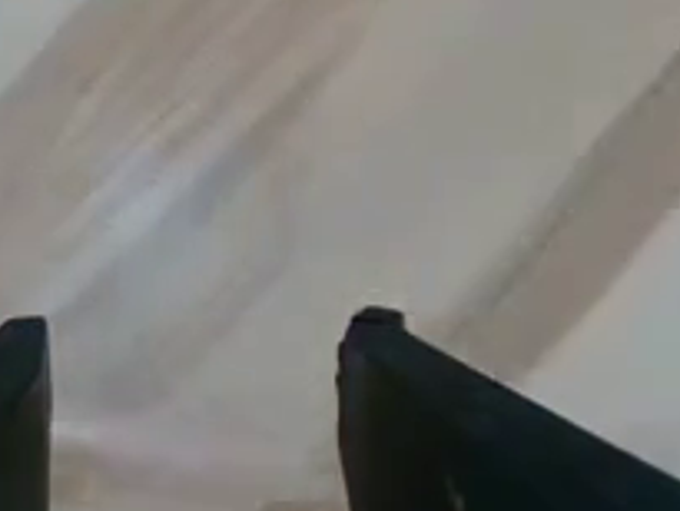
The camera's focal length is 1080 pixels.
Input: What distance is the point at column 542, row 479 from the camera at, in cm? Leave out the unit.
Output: 7.6
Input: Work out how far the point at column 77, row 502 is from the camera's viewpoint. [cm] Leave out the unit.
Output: 18.0
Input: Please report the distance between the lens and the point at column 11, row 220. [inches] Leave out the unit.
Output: 7.6
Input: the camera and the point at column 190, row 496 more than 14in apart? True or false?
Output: False.
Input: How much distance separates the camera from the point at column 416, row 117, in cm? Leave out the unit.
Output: 19.6
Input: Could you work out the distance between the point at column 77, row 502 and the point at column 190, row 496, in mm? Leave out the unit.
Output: 19
